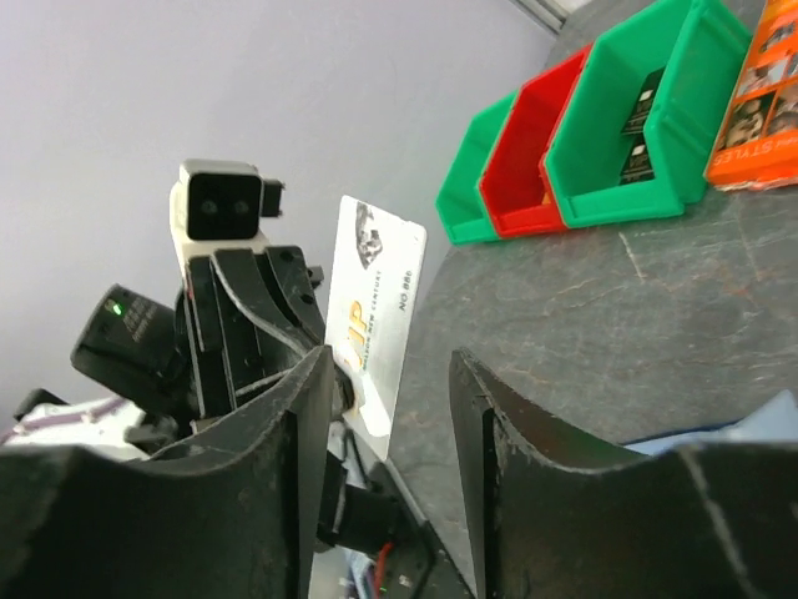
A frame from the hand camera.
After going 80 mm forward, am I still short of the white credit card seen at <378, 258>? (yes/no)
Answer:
no
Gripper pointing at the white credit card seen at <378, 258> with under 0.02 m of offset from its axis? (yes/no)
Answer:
yes
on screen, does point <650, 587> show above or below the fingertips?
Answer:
below
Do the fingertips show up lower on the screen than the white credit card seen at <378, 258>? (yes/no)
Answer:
yes
